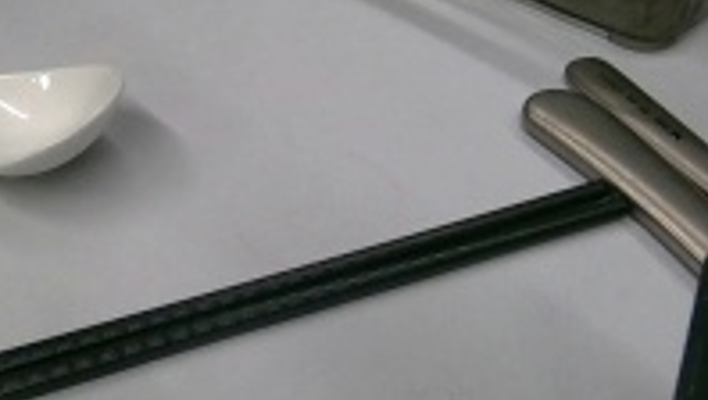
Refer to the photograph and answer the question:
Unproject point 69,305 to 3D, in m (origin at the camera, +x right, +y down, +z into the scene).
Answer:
(-0.062, 0.023, 0.162)

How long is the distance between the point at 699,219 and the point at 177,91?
0.433 feet

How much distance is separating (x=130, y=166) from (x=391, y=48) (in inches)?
3.25

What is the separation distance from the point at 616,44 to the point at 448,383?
0.394 feet

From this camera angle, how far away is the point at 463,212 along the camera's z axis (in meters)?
0.182

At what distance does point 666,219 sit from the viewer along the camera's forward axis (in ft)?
0.578

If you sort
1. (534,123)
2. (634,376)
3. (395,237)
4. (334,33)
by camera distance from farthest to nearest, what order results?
(334,33), (534,123), (395,237), (634,376)

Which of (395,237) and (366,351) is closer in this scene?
(366,351)

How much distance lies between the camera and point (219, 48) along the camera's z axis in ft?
0.754

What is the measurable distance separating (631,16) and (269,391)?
140mm

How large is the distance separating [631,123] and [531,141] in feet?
0.075

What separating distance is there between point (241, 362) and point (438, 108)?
0.089 m

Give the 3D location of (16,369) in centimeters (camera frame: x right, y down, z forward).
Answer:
(-6.8, 3.5, 14.9)

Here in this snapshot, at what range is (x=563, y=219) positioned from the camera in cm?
17.9

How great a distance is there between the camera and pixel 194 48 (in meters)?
0.230

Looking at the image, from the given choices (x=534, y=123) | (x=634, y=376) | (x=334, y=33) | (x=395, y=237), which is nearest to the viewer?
(x=634, y=376)

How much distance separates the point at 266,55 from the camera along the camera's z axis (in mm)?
226

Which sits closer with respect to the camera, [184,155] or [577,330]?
[577,330]

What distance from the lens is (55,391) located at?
147 mm

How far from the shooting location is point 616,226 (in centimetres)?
17.9

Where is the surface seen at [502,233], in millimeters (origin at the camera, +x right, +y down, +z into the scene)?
(31, 7, 176)

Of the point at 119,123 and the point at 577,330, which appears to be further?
the point at 119,123

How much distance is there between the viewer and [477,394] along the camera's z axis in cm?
14.9
